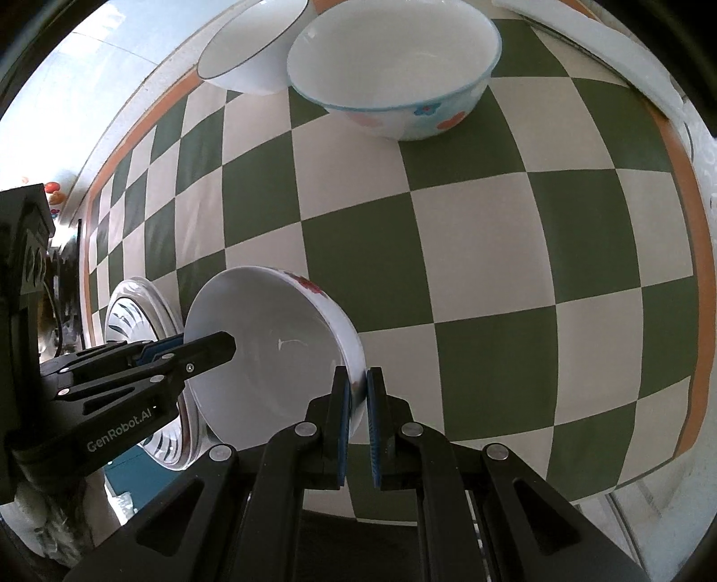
Input: Point x=507, y=459 is how far from the camera? (Unit: cm) Tell me briefly.
Output: Close to 6.1 cm.
Input: Find out if point x=442, y=168 is farther than 8 cm from the camera
Return a boolean.
Output: true
Input: Between point x=333, y=515 and point x=556, y=349, what's closest to the camera? Answer in a sentence.
Output: Point x=556, y=349 is nearer.
Input: I need the actual distance from point x=324, y=367 to point x=507, y=459, not the on-screen one. (Unit: cm) Tell me briefly.
Output: Just about 11.3 cm.
Input: Along the viewing direction, how far away is point x=407, y=537? (Unit: cm) Answer in a sentence.
Output: The camera is 17.1 cm from point x=407, y=537.
Input: What's the distance to point x=264, y=305 from the camera position? (Unit: cm) Answer in a sentence.
Output: It's about 15.1 cm away.
